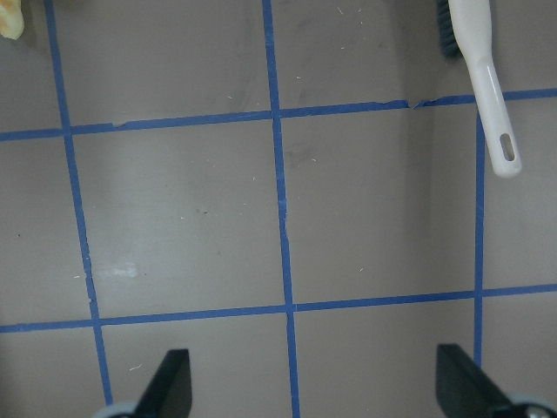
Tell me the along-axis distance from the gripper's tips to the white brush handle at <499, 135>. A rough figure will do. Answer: about 25 cm
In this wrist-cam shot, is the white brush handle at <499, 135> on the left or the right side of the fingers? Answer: right
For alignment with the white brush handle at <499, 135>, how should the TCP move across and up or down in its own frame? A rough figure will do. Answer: right by 20 cm, then up by 11 cm
